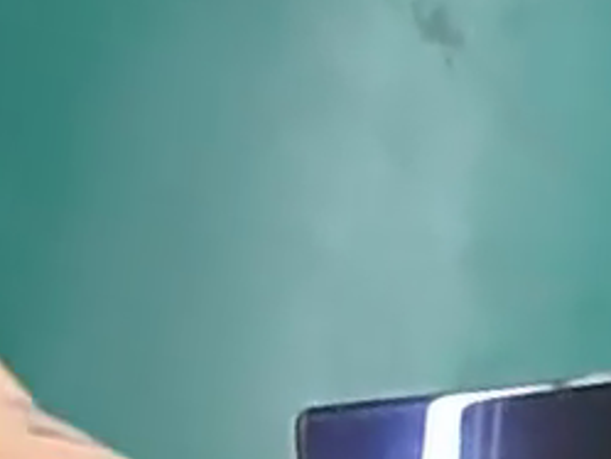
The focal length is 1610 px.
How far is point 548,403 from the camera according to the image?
1.555 feet

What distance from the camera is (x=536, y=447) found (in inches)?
18.42

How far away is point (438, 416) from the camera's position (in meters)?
0.474

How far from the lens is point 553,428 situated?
18.49 inches

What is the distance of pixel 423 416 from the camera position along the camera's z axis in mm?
475

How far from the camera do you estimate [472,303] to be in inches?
19.98

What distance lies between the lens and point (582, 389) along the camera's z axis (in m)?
0.475
